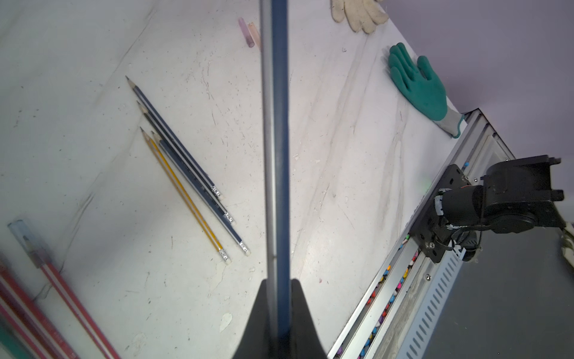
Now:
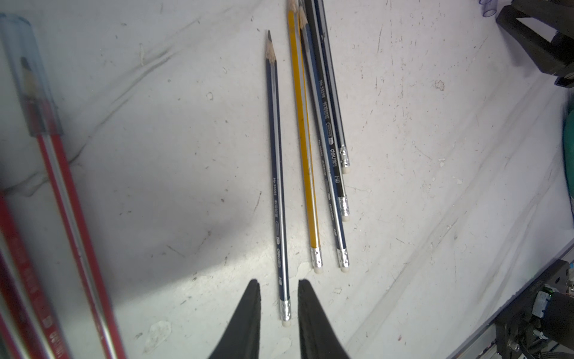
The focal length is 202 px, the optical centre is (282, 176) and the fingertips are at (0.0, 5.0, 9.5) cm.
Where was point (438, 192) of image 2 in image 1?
[303, 176]
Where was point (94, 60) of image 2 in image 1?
[55, 219]
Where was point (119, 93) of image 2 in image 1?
[73, 227]
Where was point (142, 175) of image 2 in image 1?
[99, 260]
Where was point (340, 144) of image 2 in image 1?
[209, 186]
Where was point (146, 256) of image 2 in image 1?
[116, 301]
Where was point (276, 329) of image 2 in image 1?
[217, 311]
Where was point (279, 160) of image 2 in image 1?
[176, 214]
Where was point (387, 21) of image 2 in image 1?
[214, 106]
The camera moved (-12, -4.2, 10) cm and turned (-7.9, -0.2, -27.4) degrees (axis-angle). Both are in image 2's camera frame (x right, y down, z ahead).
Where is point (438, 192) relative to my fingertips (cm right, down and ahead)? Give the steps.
In image 1: (303, 176)
Lens distortion: small
With the camera's turn undone = (303, 176) rotated by (7.9, 0.2, 27.4) degrees = (308, 159)
Disparity in x = 308 - 438 = -130 px
Pixels from centre = 308 - 282 = 26 px
Depth = (focal length * move right - pixels from centre * move ahead) / disparity = (202 * (-12) - 26 * 10) / (-130) = (-2424 - 260) / (-130) = -2684 / (-130) = 20.6 cm
Right of the camera: about 16.0 cm
Down from the camera: about 1.5 cm
Offset = (right, down, depth) - fingertips = (16.0, 1.5, 20.6) - (0.0, 5.0, 9.5) = (16.0, -3.5, 11.1) cm
Between the fingers? no
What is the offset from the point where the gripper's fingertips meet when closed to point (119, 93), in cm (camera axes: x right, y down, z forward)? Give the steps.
In image 1: (73, 227)
Lens distortion: small
With the camera's turn undone = (73, 227) rotated by (7.9, 0.2, 27.4) degrees = (79, 98)
Disparity in x = 79 - 119 = -40 px
Pixels from centre = 79 - 282 = -203 px
Depth = (focal length * move right - pixels from centre * move ahead) / disparity = (202 * (-12) - (-203) * 10) / (-40) = (-2424 - (-2030)) / (-40) = -394 / (-40) = 9.8 cm
Right of the camera: about -7.9 cm
Down from the camera: about -3.8 cm
Offset = (right, down, depth) - fingertips = (-7.9, -3.8, 9.8) - (0.0, 5.0, 9.5) = (-7.9, -8.8, 0.3) cm
Between the fingers? no
